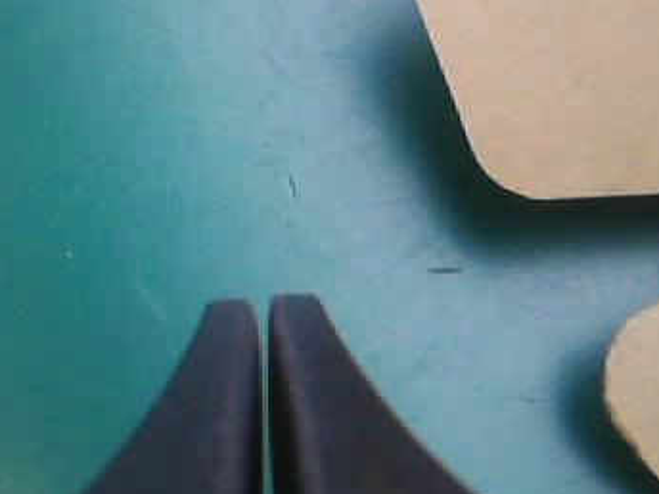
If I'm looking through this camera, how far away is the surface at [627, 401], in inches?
roughly 10.0 in

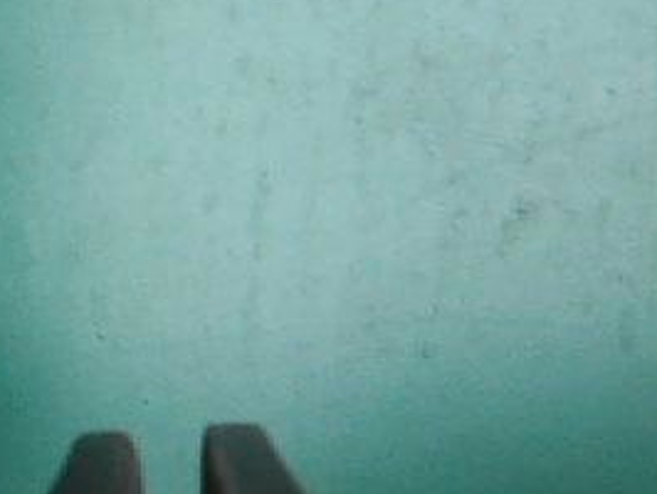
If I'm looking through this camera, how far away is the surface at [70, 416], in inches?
roughly 9.3 in

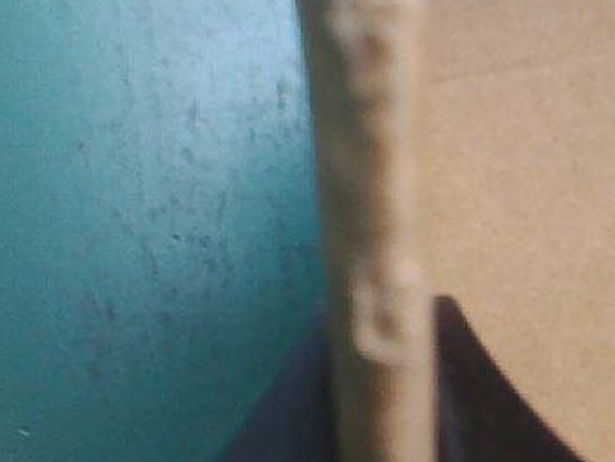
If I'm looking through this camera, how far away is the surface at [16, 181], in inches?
roughly 11.7 in

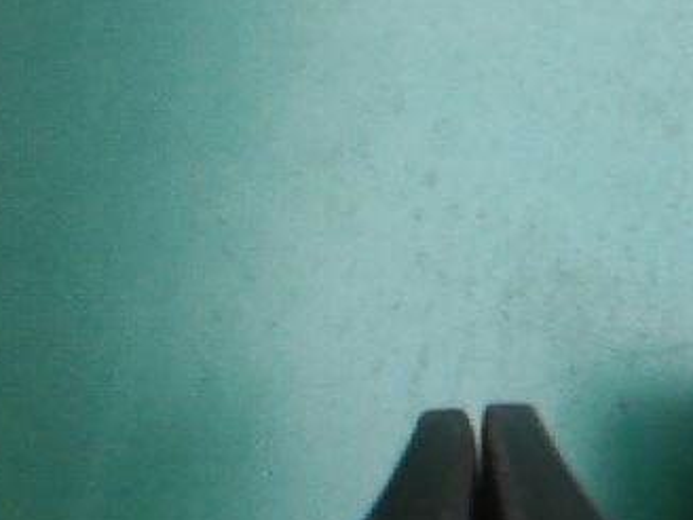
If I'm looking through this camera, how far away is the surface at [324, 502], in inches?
roughly 10.0 in

